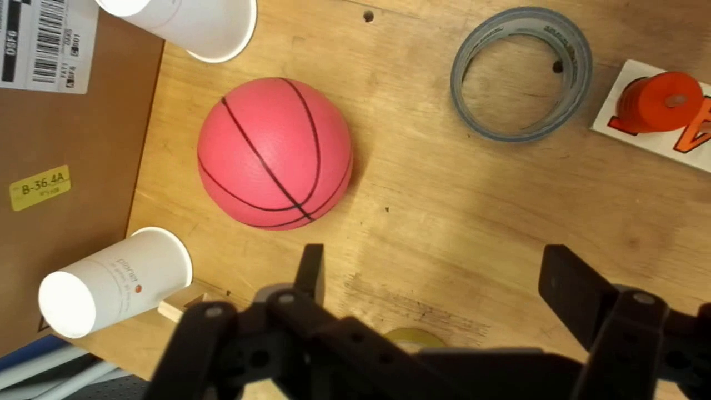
**From where the camera is, is the ball at <275, 154> the more distant one compared to point <517, 234>?**
No.

**Which sits in front relative to the camera, point <466, 320> or point <10, 123>?**
Point <10, 123>.

**distance camera point <658, 280>
Report lengths in centimeters.**
32.4cm.

